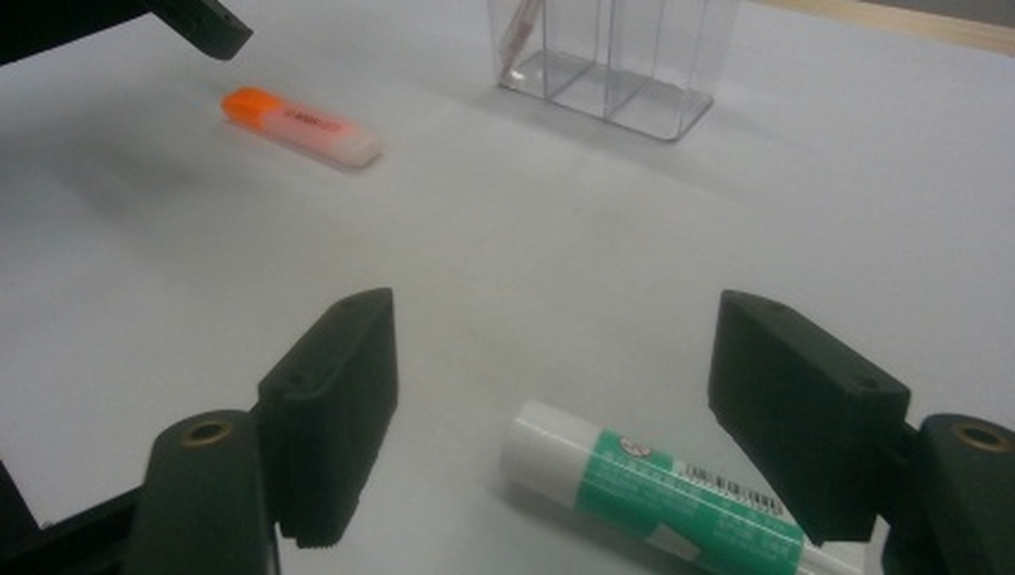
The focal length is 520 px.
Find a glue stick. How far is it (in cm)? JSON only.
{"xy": [714, 521], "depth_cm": 13.5}
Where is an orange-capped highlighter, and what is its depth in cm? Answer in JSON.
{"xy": [321, 132], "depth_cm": 29.2}
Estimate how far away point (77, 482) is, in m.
0.181
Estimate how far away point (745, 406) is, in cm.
8.9
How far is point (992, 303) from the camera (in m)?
0.204
